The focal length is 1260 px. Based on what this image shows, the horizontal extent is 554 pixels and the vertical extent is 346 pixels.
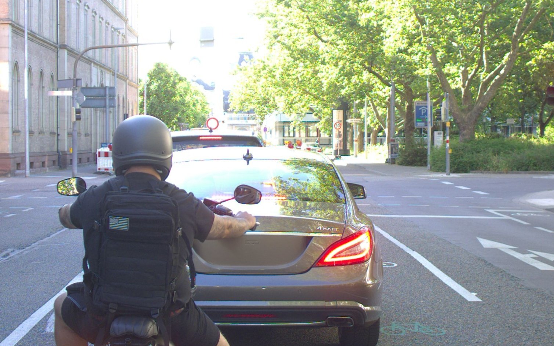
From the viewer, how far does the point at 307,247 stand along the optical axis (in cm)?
804

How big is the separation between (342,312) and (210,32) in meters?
44.2

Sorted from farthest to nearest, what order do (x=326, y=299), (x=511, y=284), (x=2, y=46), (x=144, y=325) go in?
(x=2, y=46) > (x=511, y=284) > (x=326, y=299) > (x=144, y=325)

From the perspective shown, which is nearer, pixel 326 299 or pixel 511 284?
pixel 326 299

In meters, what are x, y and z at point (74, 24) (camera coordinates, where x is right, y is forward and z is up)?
(-9.80, 60.45, 7.12)

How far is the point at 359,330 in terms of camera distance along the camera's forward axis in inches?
317

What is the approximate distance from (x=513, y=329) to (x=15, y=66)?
40.0 metres

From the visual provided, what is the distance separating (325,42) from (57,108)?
2410 cm

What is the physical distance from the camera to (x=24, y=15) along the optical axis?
50181 mm

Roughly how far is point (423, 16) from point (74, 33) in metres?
17.1

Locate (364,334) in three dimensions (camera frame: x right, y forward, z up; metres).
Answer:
(0.61, 8.68, -1.11)

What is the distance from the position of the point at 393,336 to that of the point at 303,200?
1629mm

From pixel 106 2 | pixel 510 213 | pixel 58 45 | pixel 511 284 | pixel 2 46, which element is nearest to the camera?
pixel 511 284

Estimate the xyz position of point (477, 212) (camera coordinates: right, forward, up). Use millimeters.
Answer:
(4198, 26426, -831)

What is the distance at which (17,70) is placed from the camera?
158 ft

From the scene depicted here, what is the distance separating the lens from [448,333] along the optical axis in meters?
9.97

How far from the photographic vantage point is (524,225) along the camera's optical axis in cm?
2304

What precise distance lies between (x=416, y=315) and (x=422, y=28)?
149ft

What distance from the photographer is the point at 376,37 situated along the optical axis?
69.9m

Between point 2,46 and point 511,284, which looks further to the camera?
point 2,46

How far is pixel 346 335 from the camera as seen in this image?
8952 mm

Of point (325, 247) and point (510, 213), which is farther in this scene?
point (510, 213)

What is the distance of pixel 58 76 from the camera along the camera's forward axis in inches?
2250
